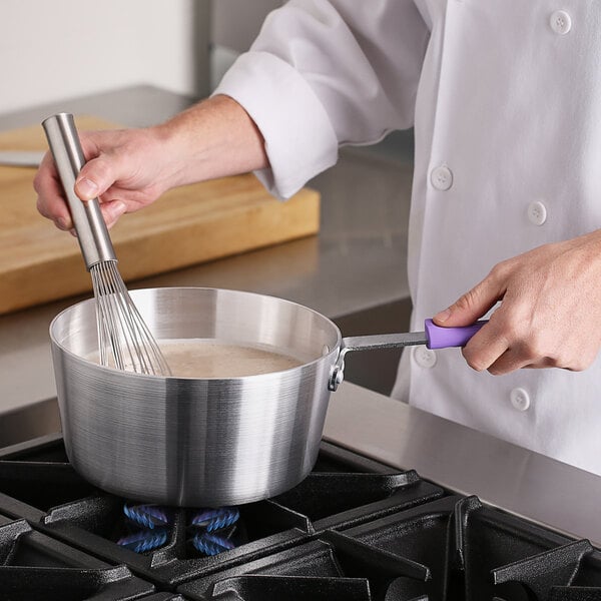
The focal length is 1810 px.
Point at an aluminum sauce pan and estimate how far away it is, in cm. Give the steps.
Pixel: (192, 410)
Endpoints: (60, 414), (327, 390)
Size in pixels = √((327 - 60)² + (414 - 390)²) = 268 px
Physical size ≈ 18.4 cm
Depth = focal length · physical size / size in pixels = 1810 · 18.4 / 268 = 124.3 cm
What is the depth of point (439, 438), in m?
1.442
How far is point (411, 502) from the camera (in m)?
1.312
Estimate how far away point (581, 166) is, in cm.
149.8
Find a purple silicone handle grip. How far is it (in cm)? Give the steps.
Pixel: (450, 335)
Endpoints: (426, 337), (487, 323)
Size in pixels = √((487 - 426)² + (337 - 323)²) = 63 px
Physical size ≈ 4.5 cm
Depth = focal length · physical size / size in pixels = 1810 · 4.5 / 63 = 129.3 cm
